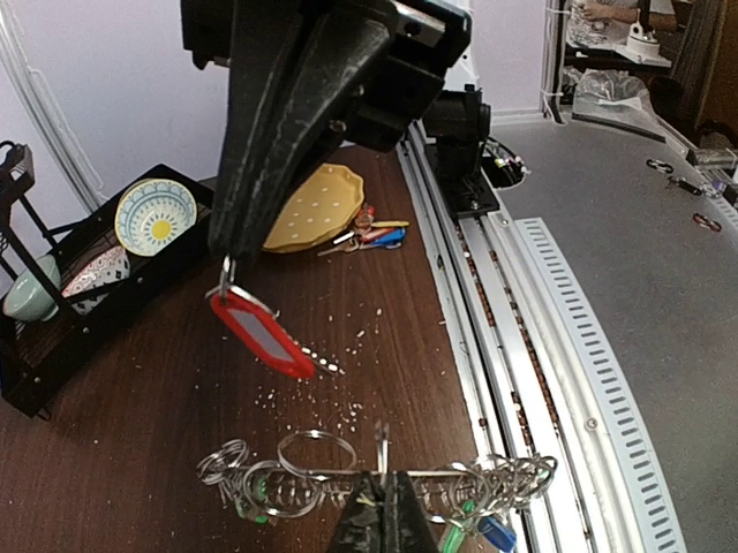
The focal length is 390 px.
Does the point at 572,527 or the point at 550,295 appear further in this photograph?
the point at 550,295

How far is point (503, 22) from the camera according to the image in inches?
21.90

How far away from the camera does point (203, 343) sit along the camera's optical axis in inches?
16.36

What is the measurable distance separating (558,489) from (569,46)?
51.60 inches

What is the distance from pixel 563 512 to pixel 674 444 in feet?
0.413

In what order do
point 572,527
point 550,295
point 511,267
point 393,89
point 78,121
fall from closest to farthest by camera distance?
point 393,89, point 572,527, point 550,295, point 511,267, point 78,121

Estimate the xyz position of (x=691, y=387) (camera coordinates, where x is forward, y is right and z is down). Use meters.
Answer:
(0.293, 0.310, 0.099)

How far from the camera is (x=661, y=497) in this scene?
0.778 ft

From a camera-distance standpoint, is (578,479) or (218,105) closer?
(578,479)

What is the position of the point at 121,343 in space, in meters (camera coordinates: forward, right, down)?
(0.430, -0.341, 0.073)

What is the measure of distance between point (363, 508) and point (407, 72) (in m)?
0.135

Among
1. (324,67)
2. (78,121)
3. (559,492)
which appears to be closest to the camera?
(324,67)

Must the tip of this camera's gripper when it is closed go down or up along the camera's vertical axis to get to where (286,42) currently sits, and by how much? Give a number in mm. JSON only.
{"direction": "up", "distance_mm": 118}

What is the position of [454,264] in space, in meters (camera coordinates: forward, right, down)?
(0.448, 0.087, -0.028)

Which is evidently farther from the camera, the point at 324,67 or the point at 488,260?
the point at 488,260

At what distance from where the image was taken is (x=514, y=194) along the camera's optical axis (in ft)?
1.699

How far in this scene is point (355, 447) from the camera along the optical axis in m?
0.319

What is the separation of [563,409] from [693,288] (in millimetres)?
248

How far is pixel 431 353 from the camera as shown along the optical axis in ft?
1.228

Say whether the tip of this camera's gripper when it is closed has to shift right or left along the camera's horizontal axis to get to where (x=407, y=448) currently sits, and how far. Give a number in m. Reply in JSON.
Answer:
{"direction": "right", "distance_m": 0.022}

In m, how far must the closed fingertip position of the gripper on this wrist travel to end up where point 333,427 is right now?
0.256

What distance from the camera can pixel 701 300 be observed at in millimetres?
354

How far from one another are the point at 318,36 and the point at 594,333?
14.74 inches

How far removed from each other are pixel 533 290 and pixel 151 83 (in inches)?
28.78

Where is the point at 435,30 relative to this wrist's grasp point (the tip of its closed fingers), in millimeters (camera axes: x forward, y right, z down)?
(15, 17, -138)

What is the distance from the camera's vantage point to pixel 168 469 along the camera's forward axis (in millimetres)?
316

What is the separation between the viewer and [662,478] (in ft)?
0.810
